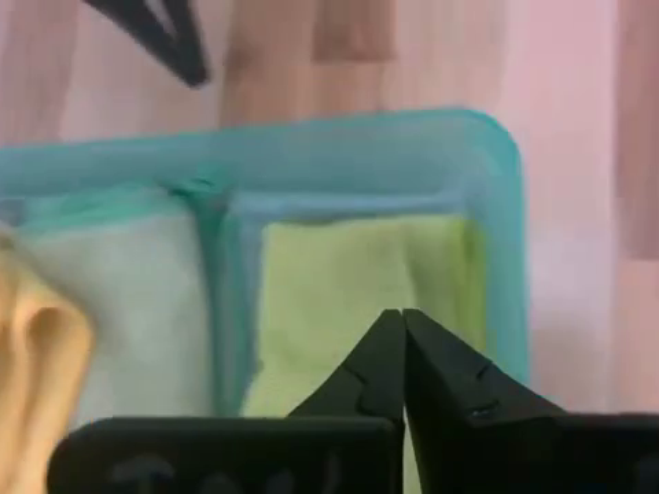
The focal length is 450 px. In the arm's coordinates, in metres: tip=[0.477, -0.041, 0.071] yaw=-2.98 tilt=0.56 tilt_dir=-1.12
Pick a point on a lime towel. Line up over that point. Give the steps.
Lime towel: pixel (361, 302)
Spot straight below the gripper: (414, 325)
Offset right in the picture: about -0.017 m
Offset up in the picture: about 0.008 m
Picture right, in the arm's axes = (cos(yaw), sin(yaw)) = (cos(-2.98), sin(-2.98)) = (-0.987, -0.161)
Picture up, in the arm's axes = (-sin(yaw), cos(yaw)) = (0.161, -0.987)
Move = offset right * picture right + offset up * picture up = -0.017 * (-0.987, -0.161) + 0.008 * (0.161, -0.987) = (0.018, -0.005) m
Goal = tip + move = (0.477, -0.041) + (0.018, -0.005) = (0.495, -0.046) m
Distance to move = sqrt(0.018^2 + (-0.005)^2) = 0.019 m
Lined up before moving (within 0.02 m)? 0.019 < 0.02, so yes
